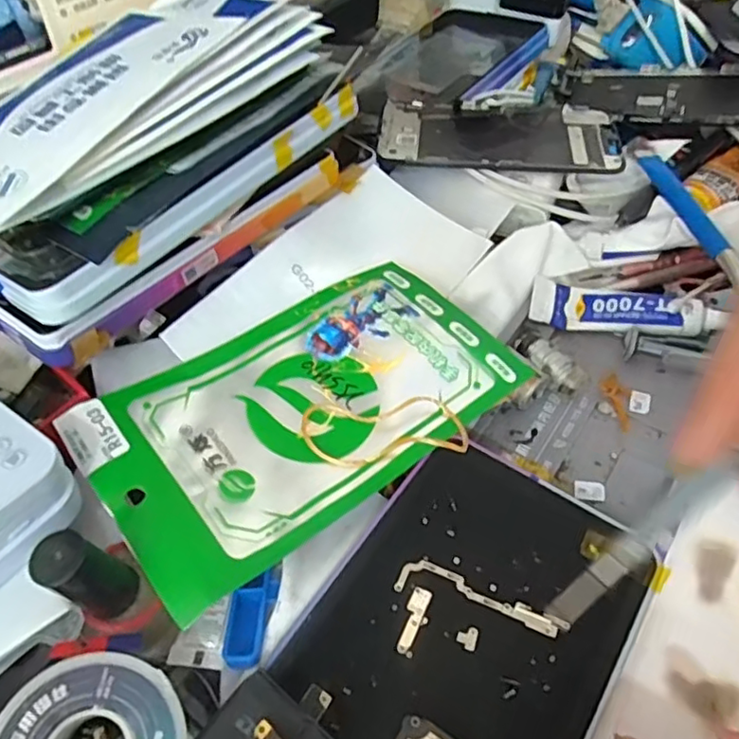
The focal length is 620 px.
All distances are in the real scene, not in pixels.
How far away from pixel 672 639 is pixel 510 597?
0.059 m

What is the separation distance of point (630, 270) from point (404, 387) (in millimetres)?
162

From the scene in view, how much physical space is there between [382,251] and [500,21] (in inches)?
11.06

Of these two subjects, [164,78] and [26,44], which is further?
[26,44]

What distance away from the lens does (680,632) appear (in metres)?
0.224

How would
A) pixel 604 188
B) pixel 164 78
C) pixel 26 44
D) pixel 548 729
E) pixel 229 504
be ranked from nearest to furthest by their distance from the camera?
pixel 548 729 < pixel 229 504 < pixel 164 78 < pixel 26 44 < pixel 604 188

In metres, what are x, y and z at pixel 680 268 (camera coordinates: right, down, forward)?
(0.172, -0.056, 0.341)

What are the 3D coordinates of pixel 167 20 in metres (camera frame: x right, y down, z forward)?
(-0.096, -0.166, 0.293)

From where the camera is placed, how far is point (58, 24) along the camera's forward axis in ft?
0.963

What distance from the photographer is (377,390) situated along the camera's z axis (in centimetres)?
26.9

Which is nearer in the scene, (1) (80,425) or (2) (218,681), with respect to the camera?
(2) (218,681)

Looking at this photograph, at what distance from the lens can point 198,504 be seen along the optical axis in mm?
226

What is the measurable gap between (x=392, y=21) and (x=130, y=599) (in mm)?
479

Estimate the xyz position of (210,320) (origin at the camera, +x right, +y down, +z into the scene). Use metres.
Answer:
(-0.075, -0.023, 0.290)

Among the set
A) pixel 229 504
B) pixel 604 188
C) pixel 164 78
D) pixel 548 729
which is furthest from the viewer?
pixel 604 188

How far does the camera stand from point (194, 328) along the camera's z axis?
28.6 centimetres

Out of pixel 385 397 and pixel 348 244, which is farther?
pixel 348 244

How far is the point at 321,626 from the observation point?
0.713ft

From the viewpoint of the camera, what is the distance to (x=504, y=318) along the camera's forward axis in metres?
0.322

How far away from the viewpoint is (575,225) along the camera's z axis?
35.3 cm

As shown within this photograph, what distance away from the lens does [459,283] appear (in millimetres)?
324

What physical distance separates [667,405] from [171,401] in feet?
0.750
